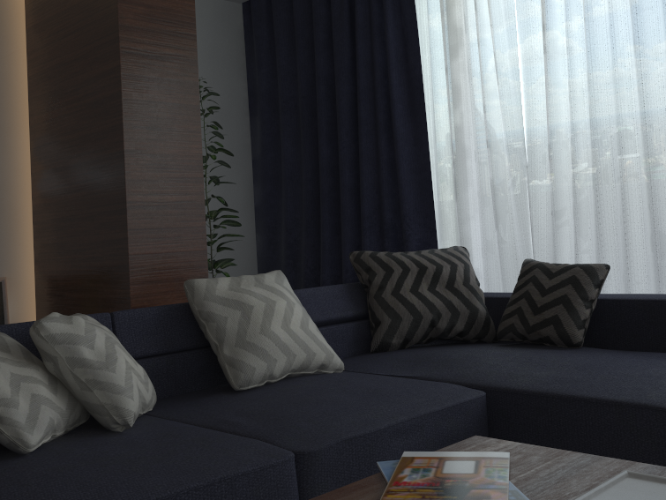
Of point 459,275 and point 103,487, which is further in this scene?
point 459,275

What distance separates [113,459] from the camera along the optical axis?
1.89m

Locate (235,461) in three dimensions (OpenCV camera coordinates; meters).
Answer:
(-0.23, 0.50, 1.88)

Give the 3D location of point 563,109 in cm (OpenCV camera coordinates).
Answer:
(119, -72, 395)

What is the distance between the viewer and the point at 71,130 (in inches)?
162

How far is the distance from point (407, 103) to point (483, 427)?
2531 mm

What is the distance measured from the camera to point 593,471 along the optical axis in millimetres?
1513

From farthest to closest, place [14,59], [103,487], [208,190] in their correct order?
[208,190] → [14,59] → [103,487]

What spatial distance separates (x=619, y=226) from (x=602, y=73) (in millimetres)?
755

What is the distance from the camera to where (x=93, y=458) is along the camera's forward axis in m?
1.90

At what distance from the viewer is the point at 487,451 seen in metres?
1.69

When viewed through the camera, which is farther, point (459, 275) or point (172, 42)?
point (172, 42)

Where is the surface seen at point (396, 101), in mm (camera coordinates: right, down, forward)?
(379, -884, 4595)

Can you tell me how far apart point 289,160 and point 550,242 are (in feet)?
6.50

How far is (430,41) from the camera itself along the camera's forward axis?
14.7ft

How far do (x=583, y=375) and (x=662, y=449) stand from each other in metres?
0.40

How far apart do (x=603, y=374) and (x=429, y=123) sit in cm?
237

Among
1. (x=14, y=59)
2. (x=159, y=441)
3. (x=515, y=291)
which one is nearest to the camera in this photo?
(x=159, y=441)

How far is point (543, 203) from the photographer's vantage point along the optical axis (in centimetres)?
407

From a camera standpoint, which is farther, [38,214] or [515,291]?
[38,214]

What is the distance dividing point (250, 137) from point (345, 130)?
989 mm

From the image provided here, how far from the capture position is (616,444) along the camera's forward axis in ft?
7.46

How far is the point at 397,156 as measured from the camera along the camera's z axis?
4.61 meters
